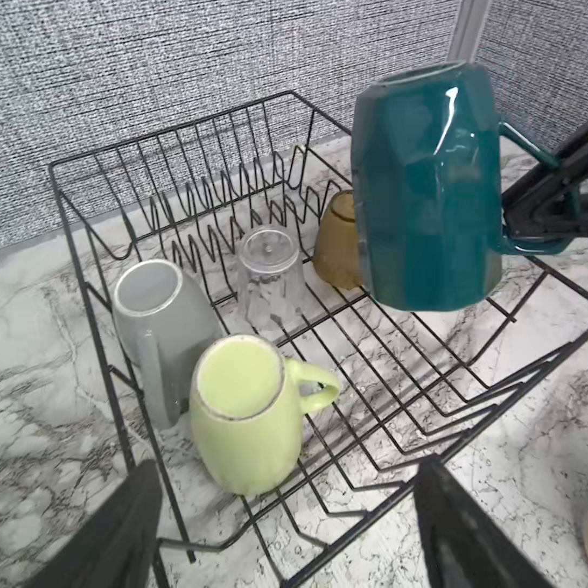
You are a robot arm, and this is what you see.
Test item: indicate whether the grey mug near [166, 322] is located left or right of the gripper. left
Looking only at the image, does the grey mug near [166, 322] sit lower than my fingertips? no
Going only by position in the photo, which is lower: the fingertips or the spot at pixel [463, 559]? the spot at pixel [463, 559]
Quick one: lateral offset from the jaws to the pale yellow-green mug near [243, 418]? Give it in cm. left: 2.1 cm
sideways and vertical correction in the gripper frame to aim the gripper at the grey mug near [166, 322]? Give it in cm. left: 8.4 cm, down: 6.5 cm
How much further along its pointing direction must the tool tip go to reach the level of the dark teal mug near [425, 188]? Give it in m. 0.101 m
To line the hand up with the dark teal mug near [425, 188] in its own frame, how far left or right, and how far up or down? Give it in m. right: 0.066 m, up: 0.045 m
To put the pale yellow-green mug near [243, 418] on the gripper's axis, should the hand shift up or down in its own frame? down
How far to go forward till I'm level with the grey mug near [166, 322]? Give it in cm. 16.0 cm
